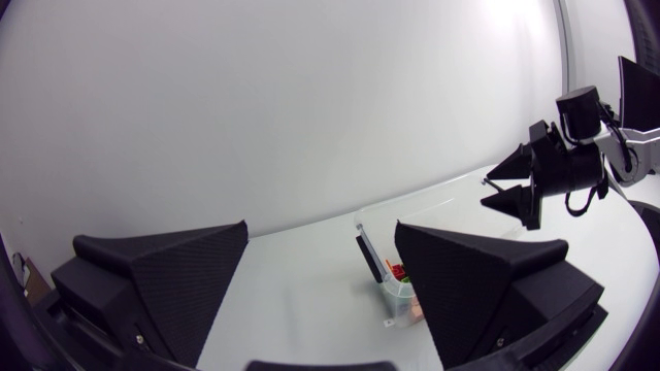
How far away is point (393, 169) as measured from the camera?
687mm

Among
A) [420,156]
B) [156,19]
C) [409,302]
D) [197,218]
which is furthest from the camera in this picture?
[420,156]

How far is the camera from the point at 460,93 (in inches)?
25.10

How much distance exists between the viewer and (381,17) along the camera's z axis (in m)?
0.508

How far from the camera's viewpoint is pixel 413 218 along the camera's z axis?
0.417m

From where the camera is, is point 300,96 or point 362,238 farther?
point 300,96

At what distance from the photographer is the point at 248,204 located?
63.6 centimetres

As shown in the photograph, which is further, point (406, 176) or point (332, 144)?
point (406, 176)

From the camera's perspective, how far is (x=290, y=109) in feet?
1.842

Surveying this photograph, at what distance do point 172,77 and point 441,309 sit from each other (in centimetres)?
63.0

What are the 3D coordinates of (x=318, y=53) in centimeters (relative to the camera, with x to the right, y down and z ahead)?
(-0.5, -27.9, 51.9)

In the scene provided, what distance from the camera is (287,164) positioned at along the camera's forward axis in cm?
61.5

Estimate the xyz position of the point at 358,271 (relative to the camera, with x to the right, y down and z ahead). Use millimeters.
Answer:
(85, 232, 482)

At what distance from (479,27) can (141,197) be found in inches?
48.43

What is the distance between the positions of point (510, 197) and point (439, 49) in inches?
21.15

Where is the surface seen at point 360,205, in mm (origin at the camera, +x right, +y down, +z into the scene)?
(124, 117, 712)

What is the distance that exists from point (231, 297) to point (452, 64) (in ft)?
2.926

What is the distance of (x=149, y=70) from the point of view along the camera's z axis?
43.4cm

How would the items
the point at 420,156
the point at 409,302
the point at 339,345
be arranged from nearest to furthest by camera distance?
1. the point at 409,302
2. the point at 339,345
3. the point at 420,156

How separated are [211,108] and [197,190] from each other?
23.2 cm

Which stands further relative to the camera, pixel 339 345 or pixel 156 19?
pixel 156 19

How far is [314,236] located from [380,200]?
242mm

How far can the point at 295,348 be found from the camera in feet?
1.077
